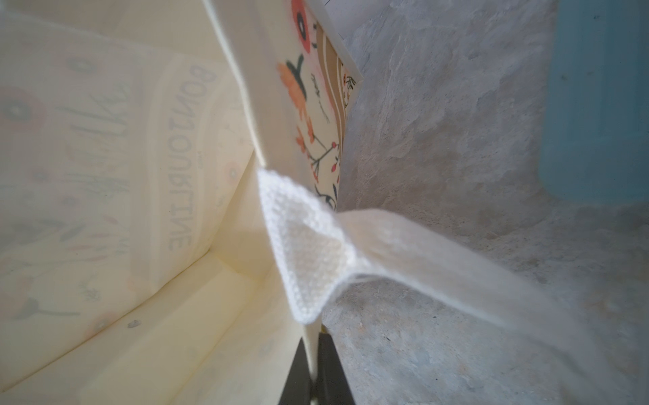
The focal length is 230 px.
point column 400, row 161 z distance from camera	31.7 centimeters.
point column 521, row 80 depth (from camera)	22.4 centimeters.
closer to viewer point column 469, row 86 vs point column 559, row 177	Point column 559, row 177.
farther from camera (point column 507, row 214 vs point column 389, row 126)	Point column 389, row 126.
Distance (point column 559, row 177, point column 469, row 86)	13.8 centimeters.
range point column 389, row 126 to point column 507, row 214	20.2 centimeters.
